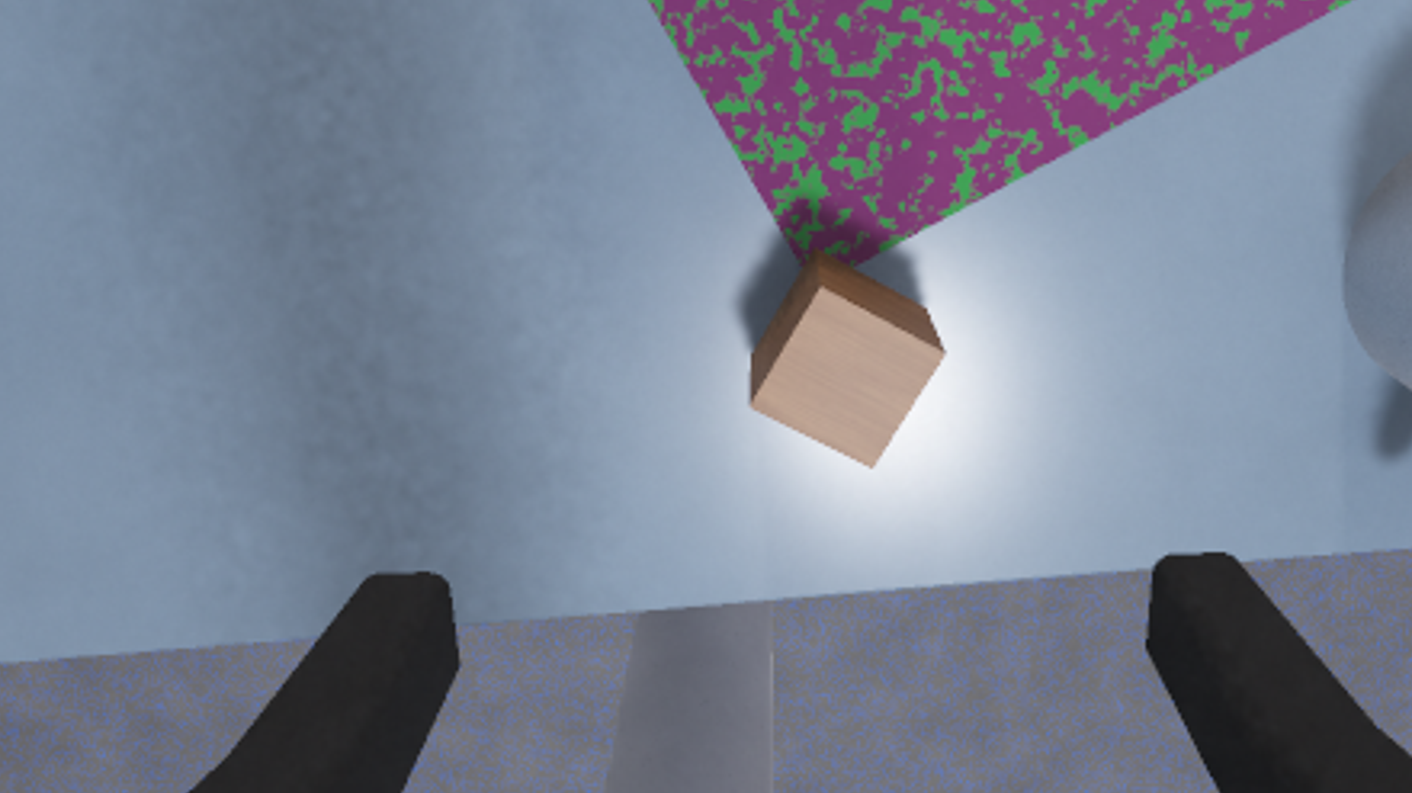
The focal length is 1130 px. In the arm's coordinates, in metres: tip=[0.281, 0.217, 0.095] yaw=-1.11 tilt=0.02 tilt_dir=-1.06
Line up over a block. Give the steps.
Block: pixel (845, 361)
Going straight down, the gripper lands at: (781, 223)
Gap right in the image ~ 0.014 m
Gap up in the image ~ -0.025 m
Image right, in the arm's axes = (cos(yaw), sin(yaw)) = (cos(-1.11), sin(-1.11)) = (0.445, -0.896)
Image up, in the arm's axes = (-sin(yaw), cos(yaw)) = (0.896, 0.445)
Move = gap right * image right + gap up * image up = 0.014 * (0.445, -0.896) + (-0.025) * (0.896, 0.445) = (-0.016, -0.024) m
Target = tip + move = (0.281, 0.217) + (-0.016, -0.024) = (0.265, 0.193) m
Length of the move = sqrt((-0.016)**2 + (-0.024)**2) = 0.029 m
Lined up before the move (within 0.02 m)? 0.029 >= 0.02, so no
